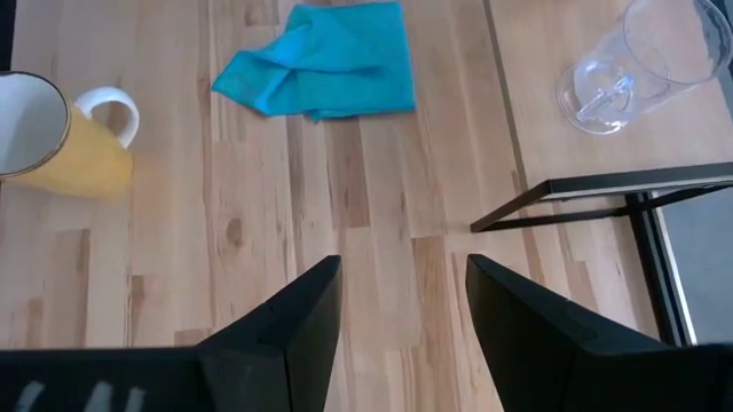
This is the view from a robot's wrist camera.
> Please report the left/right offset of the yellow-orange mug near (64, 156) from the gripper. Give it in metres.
Looks like 0.279m left.
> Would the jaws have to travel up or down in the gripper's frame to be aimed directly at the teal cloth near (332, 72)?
Go up.
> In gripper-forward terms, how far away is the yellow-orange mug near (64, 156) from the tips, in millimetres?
Close to 216mm.
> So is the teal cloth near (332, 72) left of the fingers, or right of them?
Left, no doubt.
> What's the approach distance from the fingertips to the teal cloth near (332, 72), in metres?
0.379m in the pointing direction.
